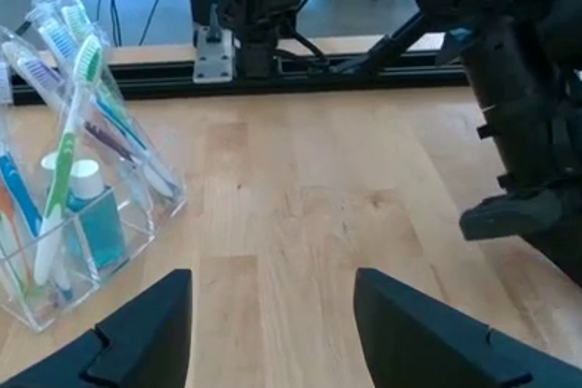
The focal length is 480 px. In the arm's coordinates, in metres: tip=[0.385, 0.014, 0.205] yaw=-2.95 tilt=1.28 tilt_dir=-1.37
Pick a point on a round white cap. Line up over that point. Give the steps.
Round white cap: at (87, 184)
Where the gripper would land: below the image
Error right in the image: about -0.116 m
Error up in the image: about 0.202 m
Image right, in the arm's axes = (cos(yaw), sin(yaw)) = (cos(-2.95), sin(-2.95)) = (-0.982, -0.190)
Image up, in the arm's axes = (-sin(yaw), cos(yaw)) = (0.190, -0.982)
Move = error right * image right + error up * image up = -0.116 * (-0.982, -0.190) + 0.202 * (0.190, -0.982) = (0.152, -0.176) m
Target = tip + move = (0.385, 0.014) + (0.152, -0.176) = (0.537, -0.162) m
Length of the move = sqrt(0.152^2 + (-0.176)^2) = 0.233 m
Lined up before moving (within 0.02 m)? 0.233 >= 0.02, so no
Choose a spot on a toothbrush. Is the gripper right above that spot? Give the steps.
Toothbrush: at (87, 66)
Where the gripper would land: below the image
Error right in the image: about -0.103 m
Error up in the image: about 0.225 m
Image right, in the arm's axes = (cos(yaw), sin(yaw)) = (cos(-2.95), sin(-2.95)) = (-0.982, -0.190)
Image up, in the arm's axes = (-sin(yaw), cos(yaw)) = (0.190, -0.982)
Move = error right * image right + error up * image up = -0.103 * (-0.982, -0.190) + 0.225 * (0.190, -0.982) = (0.144, -0.201) m
Target = tip + move = (0.385, 0.014) + (0.144, -0.201) = (0.529, -0.187) m
Length of the move = sqrt(0.144^2 + (-0.201)^2) = 0.247 m
Lined up (within 0.02 m)? 0.247 >= 0.02, so no
